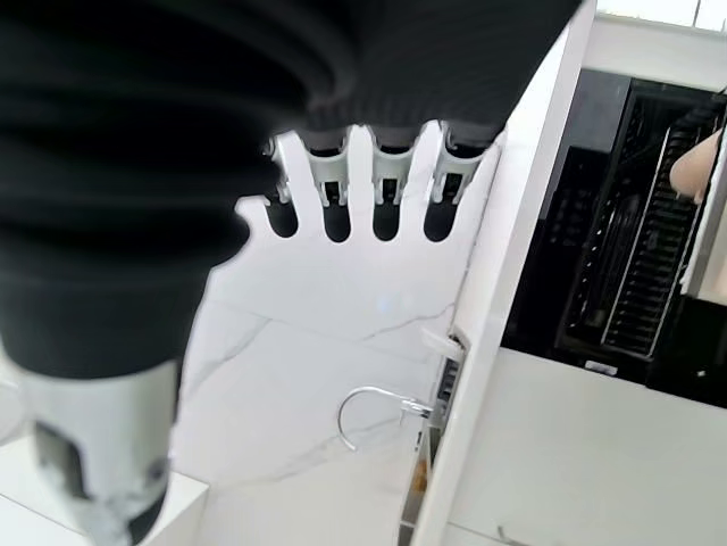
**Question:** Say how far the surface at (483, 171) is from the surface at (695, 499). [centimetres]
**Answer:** About 68.6 centimetres

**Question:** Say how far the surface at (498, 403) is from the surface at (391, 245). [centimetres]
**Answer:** About 44.0 centimetres

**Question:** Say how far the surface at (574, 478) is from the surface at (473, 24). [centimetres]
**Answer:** About 68.2 centimetres

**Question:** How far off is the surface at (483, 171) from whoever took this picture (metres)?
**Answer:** About 0.819 metres

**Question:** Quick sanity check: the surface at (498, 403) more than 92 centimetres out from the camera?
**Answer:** No

